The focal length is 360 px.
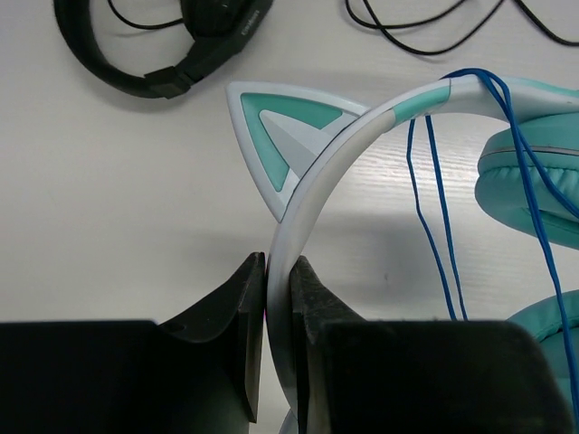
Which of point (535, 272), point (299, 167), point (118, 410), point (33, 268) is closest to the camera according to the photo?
point (118, 410)

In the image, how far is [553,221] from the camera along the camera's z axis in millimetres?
141

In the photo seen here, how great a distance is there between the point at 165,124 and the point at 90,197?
0.091m

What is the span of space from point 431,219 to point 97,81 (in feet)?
1.036

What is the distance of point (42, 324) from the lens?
0.034m

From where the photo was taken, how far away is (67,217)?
0.307 m

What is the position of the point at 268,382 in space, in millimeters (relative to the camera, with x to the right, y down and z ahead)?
(-19, 130, 285)

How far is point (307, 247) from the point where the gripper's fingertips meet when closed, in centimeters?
14.4

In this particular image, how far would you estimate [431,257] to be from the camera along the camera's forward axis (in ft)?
0.939

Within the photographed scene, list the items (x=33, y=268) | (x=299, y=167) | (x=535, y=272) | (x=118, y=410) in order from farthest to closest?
(x=33, y=268), (x=535, y=272), (x=299, y=167), (x=118, y=410)

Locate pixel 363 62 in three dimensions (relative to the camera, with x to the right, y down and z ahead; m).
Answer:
(0.061, -0.137, 0.304)

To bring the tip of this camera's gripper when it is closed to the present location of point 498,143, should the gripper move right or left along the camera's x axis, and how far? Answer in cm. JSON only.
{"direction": "right", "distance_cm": 9.0}

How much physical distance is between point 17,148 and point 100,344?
371 millimetres

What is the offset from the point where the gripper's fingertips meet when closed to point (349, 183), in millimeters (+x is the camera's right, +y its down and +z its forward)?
(54, -48, 146)

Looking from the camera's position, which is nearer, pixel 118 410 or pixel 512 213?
pixel 118 410

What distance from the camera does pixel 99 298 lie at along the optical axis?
29.9 centimetres

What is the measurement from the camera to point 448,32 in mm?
302

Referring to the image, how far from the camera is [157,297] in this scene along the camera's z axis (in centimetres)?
29.6

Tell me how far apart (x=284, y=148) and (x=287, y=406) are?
0.232 meters

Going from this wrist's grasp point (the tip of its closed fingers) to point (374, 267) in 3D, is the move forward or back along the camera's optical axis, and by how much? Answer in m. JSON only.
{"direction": "forward", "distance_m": 0.139}

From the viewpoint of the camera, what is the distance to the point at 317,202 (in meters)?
0.128

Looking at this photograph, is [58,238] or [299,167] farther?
[58,238]

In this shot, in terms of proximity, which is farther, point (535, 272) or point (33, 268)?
point (33, 268)

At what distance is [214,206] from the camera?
0.985ft

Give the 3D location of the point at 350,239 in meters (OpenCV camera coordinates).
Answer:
(0.048, 0.014, 0.291)

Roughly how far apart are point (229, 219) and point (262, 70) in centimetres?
13.3

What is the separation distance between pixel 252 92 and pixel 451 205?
21.7 centimetres
